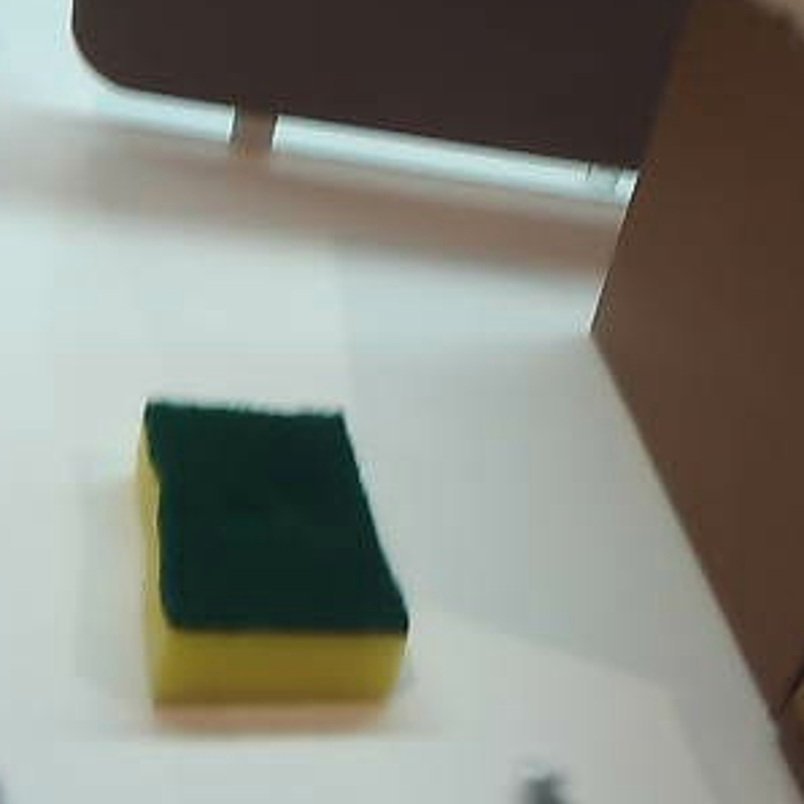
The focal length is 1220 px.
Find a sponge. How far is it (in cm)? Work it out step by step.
Pixel: (276, 603)
Endpoints: (148, 553), (378, 546)
Span in the image = √((378 − 148)² + (553 − 546)²) = 230 px
True span ≈ 6.8 cm
Depth = focal length × true span / span in the image = 1220 × 6.8 / 230 = 36.1 cm
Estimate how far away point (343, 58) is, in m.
0.649
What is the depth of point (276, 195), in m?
0.636
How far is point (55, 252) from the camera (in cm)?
53.6
